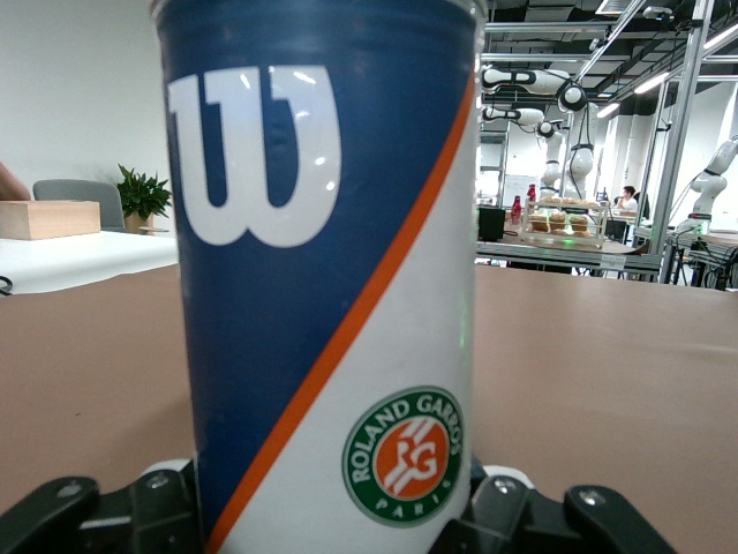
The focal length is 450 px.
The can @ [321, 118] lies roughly 5.2 in from the fingertips.
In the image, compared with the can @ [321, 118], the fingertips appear lower.
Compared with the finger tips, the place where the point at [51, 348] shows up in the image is higher.
